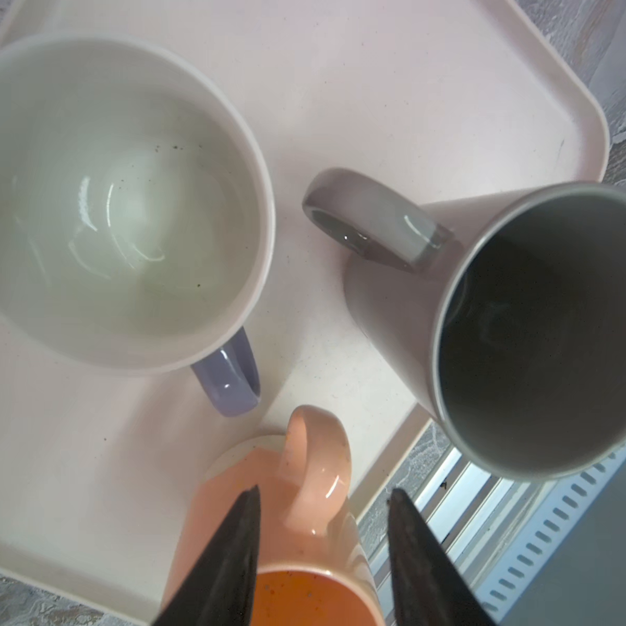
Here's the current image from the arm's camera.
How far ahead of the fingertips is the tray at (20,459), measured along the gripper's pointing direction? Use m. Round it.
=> 0.08 m
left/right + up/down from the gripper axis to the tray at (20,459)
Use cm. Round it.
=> left 16 cm; down 7 cm
